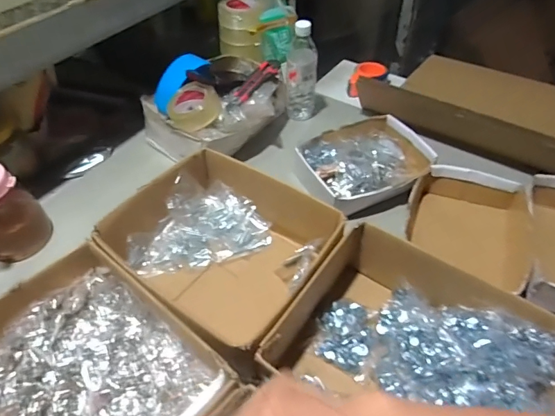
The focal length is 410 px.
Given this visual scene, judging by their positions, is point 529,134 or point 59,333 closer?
point 59,333

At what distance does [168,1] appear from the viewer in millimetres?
880

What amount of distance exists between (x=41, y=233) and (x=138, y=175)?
24.9 centimetres

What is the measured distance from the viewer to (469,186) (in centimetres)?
78.1

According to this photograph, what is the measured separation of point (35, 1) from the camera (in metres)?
0.627

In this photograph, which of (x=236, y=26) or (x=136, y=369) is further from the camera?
(x=236, y=26)

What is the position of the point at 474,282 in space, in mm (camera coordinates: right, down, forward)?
(267, 101, 568)

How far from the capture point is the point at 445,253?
0.832 meters

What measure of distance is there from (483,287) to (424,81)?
774 millimetres

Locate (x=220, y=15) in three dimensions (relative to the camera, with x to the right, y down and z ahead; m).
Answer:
(-0.137, -0.463, 0.963)

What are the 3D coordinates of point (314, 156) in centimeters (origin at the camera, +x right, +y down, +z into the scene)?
(7.3, -10.3, 80.9)

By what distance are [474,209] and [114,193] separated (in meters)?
0.748

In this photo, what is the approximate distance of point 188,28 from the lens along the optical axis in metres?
1.121

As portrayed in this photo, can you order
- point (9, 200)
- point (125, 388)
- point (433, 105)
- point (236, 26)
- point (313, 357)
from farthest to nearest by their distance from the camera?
1. point (236, 26)
2. point (433, 105)
3. point (9, 200)
4. point (313, 357)
5. point (125, 388)

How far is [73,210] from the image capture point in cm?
85.8

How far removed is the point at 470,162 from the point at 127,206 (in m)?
0.699

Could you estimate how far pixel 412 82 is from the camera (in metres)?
1.186

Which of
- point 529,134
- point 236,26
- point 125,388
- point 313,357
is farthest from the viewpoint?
point 236,26

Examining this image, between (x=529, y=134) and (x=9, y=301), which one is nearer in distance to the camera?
(x=9, y=301)

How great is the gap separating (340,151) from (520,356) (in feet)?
1.541

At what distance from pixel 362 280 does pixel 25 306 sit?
51.0 cm

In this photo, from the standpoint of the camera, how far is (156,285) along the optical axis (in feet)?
2.129

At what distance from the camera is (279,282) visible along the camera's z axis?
0.674 m
